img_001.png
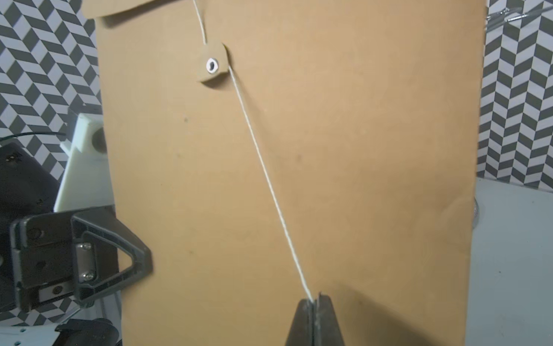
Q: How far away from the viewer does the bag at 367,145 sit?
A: 92mm.
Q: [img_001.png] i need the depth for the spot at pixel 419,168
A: 84mm.
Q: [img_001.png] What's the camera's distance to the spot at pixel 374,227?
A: 94mm.
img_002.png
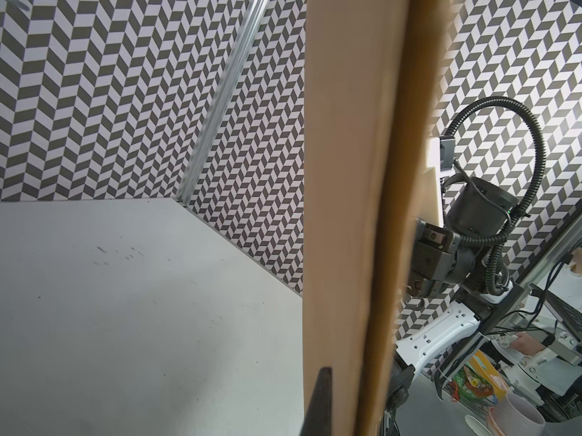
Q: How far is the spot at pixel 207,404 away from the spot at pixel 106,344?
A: 168mm.
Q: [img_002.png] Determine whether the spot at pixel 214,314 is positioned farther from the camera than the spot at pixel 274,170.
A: No.
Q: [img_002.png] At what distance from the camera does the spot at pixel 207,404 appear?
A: 368mm.
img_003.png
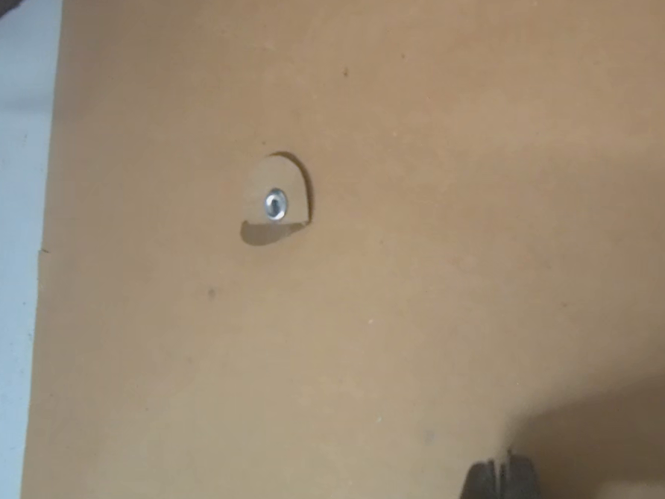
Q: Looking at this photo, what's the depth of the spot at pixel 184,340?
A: 157mm.
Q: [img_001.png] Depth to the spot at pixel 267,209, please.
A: 122mm.
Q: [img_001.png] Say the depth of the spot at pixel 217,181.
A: 140mm.
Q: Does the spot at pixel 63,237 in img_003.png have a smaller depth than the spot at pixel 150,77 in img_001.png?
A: No.
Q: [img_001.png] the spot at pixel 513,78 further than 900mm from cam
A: No.
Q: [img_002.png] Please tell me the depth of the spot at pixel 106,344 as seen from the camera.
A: 378mm.
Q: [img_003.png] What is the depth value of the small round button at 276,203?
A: 132mm.
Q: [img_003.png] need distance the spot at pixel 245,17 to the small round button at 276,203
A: 48mm.
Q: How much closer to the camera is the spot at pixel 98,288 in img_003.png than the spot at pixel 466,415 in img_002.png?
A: 403mm.
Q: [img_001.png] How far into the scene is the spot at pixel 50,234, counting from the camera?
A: 187mm.
